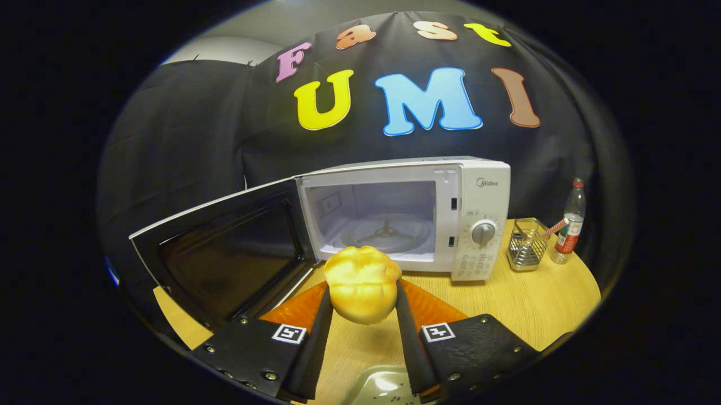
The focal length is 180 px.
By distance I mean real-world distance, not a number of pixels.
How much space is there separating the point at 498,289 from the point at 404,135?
1.913 feet

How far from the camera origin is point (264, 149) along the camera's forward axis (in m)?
0.812

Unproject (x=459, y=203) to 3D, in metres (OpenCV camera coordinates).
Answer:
(0.140, -0.010, 0.253)

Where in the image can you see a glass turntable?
(386,233)

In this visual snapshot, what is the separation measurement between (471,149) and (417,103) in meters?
0.257

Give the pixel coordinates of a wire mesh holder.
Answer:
(527, 244)

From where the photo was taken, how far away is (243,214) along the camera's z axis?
224 millimetres

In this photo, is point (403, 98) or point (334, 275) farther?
point (403, 98)

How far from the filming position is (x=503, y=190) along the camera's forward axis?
0.701 ft

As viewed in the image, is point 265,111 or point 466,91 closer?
point 466,91

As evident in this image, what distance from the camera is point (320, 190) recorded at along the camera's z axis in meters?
0.408

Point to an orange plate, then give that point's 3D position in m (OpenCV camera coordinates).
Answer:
(434, 306), at (0.042, 0.069, 0.094)

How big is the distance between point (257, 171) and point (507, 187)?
1.065 metres

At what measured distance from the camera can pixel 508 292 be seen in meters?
0.230

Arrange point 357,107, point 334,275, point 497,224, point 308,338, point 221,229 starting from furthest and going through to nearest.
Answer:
1. point 357,107
2. point 497,224
3. point 221,229
4. point 334,275
5. point 308,338

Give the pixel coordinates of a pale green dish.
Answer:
(377, 387)

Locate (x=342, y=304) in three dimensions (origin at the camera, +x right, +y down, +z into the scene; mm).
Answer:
(-17, 77, 115)

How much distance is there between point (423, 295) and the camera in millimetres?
112

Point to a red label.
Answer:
(571,228)

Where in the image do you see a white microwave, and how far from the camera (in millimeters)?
(479, 192), 229 millimeters

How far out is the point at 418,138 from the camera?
564mm

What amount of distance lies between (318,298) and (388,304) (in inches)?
1.97

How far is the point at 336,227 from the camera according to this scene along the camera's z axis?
0.472 meters
